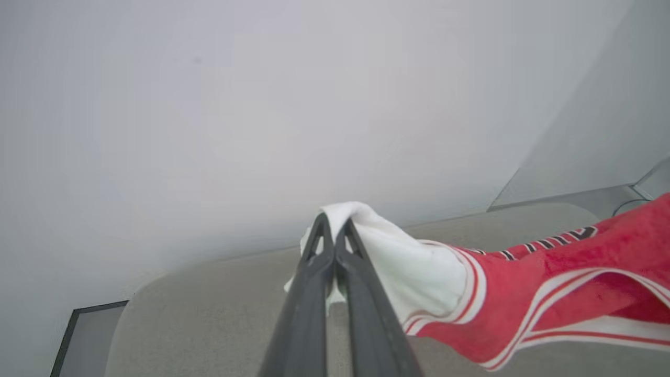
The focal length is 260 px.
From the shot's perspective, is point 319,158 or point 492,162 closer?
point 319,158

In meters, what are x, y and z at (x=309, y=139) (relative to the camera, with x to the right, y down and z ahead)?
(-0.046, -0.078, 0.488)

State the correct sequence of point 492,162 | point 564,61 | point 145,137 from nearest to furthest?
1. point 145,137
2. point 564,61
3. point 492,162

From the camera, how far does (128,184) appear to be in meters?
0.463

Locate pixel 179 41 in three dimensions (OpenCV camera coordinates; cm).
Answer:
(-20.5, -18.5, 33.5)

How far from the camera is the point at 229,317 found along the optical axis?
41.5 cm

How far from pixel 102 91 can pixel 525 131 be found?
2.806 ft

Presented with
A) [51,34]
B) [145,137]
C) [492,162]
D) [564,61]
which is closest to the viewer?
[51,34]

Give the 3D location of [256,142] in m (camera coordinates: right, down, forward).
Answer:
(-0.139, -0.069, 0.467)

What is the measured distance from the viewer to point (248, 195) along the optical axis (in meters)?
0.547

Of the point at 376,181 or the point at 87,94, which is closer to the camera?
the point at 87,94

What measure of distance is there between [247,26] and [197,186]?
31.2cm

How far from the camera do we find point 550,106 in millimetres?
590

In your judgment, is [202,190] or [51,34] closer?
[51,34]

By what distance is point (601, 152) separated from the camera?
0.800m

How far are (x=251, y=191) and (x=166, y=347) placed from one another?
0.972 ft

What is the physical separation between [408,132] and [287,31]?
0.305m

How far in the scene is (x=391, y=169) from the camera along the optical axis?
0.598 metres

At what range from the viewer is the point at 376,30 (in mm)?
386

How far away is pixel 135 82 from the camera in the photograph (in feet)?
1.163

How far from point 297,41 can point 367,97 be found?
6.00 inches

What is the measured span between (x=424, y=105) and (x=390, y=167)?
15.6 cm

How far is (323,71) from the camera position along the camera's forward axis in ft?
1.341
